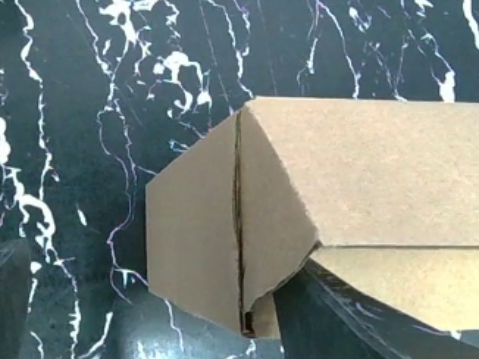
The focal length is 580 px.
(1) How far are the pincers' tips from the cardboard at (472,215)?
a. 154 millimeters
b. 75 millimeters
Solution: b.
